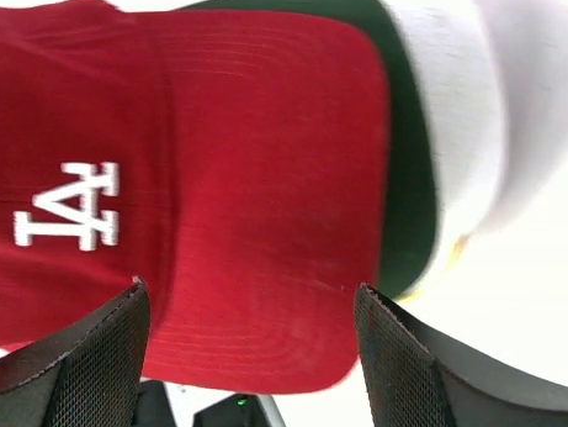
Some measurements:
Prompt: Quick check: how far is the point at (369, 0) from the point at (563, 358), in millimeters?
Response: Roughly 175 mm in a straight line.

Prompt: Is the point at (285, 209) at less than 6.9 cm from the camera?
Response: No

